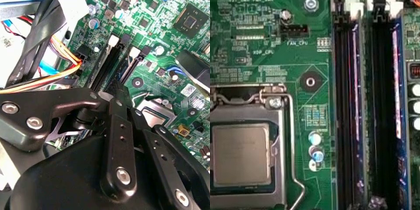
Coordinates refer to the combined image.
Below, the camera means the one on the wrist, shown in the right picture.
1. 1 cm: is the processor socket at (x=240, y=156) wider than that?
Yes.
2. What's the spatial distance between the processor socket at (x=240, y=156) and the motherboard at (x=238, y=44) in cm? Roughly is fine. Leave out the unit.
6
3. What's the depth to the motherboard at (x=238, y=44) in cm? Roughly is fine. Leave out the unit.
19
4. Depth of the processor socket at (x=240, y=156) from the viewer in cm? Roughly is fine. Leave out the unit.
18
